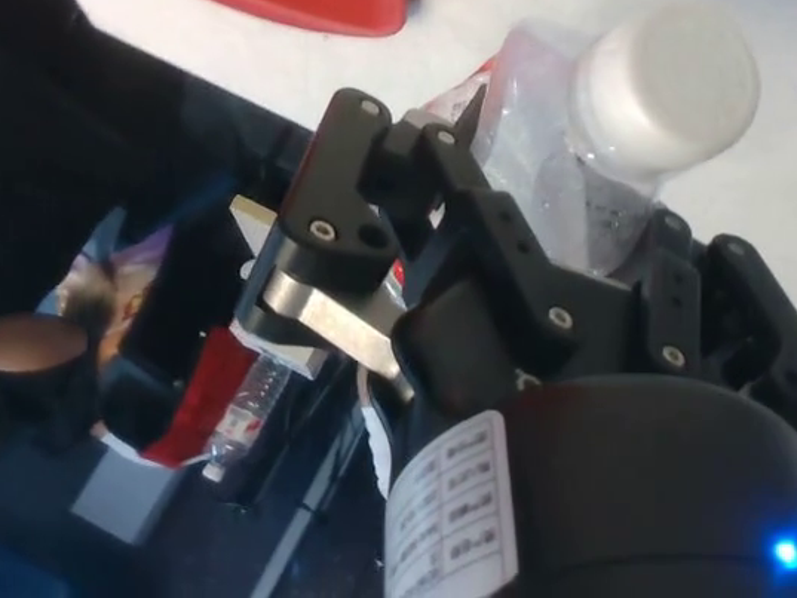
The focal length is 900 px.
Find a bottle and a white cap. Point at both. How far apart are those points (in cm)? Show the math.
Bottle: pixel (260, 391), depth ≈ 157.8 cm
White cap: pixel (214, 472), depth ≈ 155.7 cm
Difference across the image ≈ 15.5 cm
Depth difference = 157.8 − 155.7 = 2.1 cm
Total distance = √(difference across the image² + depth difference²) = √(15.5² + 2.1²) = 15.6 cm
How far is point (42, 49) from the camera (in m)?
1.394
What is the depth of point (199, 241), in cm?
210.1
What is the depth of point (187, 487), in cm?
534.4
